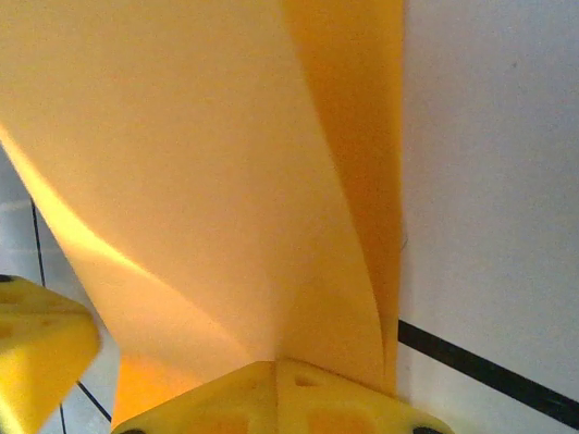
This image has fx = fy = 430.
### At what distance from the camera does the folded paper at pixel (204,155) appear? Use inches. No need to be exact.
3 inches.

### Depth to point (100,186), please. Use inches. No need to be exact.
4 inches.

### Tell me: point (269,290) or point (128,360), which is nearer the camera?
Point (269,290).

### point (201,160) further than 8 inches from cam
Nope.

